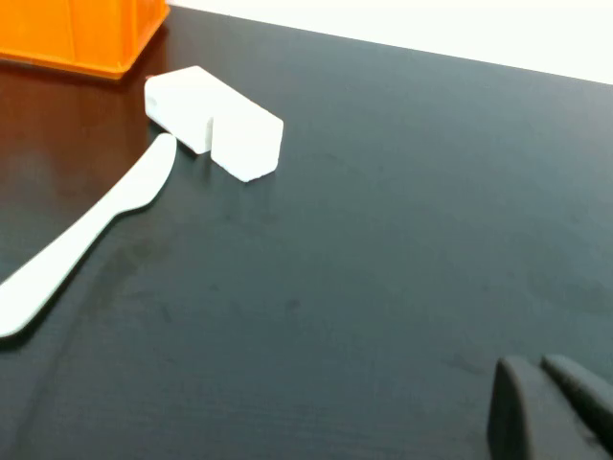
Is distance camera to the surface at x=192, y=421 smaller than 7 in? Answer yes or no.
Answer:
No.
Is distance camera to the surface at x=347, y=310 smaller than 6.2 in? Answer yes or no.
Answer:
No.
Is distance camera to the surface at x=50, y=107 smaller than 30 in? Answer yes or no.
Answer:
Yes.
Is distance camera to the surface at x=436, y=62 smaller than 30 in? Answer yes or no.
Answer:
Yes.
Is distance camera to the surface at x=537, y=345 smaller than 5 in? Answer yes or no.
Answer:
No.
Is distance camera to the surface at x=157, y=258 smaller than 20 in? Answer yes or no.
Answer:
Yes.
